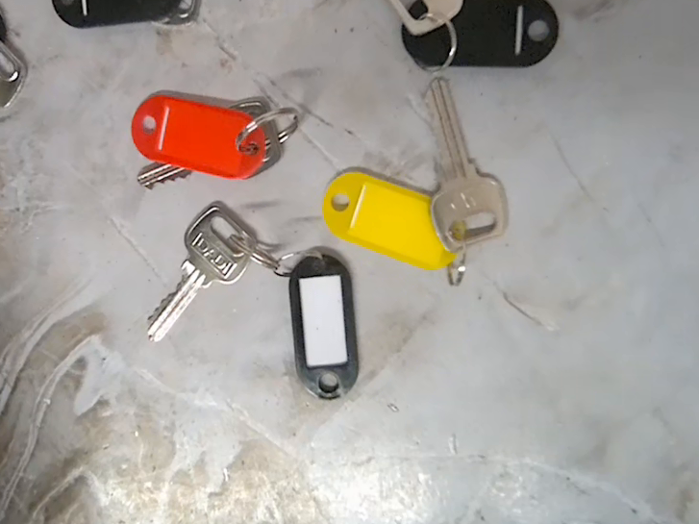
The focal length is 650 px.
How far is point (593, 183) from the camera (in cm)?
21.1
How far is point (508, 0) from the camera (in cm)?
20.6
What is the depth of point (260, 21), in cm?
22.2
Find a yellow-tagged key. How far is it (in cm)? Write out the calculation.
Pixel: (376, 212)
Endpoints: (325, 195), (440, 236)
Size in the image = √((440 - 325)² + (236 - 195)²) = 122 px
Real size ≈ 4.1 cm
Distance from the camera = focal length · real size / size in the image = 650 · 4.1 / 122 = 21.8 cm
